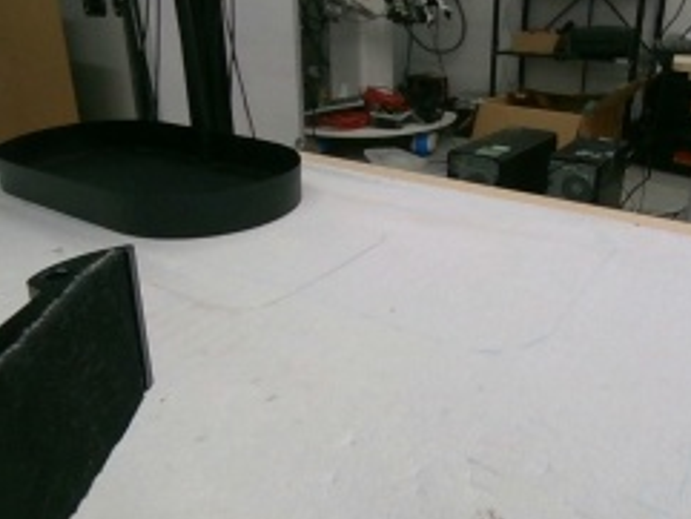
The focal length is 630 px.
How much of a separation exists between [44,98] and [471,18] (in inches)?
88.60

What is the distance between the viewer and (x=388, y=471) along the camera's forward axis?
0.217m

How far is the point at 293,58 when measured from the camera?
2731 mm

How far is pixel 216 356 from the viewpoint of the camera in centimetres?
28.6

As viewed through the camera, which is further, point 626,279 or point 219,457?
point 626,279

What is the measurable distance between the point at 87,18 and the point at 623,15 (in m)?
2.326

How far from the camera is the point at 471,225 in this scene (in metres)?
0.422

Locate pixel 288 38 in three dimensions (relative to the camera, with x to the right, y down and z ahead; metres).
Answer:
(-0.246, -0.959, 2.689)

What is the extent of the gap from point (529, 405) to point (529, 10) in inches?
130.39

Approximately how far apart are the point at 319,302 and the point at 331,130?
267.8 cm

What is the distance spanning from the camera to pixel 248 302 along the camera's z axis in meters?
0.332

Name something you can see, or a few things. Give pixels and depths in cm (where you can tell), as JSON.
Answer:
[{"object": "post", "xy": [199, 30], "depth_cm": 52.0}, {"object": "oval tray", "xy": [150, 182]}]

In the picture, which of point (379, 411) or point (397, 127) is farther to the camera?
point (397, 127)

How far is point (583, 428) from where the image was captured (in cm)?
23.2

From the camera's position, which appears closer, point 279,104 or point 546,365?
point 546,365

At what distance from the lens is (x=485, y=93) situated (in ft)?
11.200

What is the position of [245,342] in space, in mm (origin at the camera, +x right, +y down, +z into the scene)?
(-47, 39, 297)

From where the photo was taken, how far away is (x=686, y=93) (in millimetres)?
2234
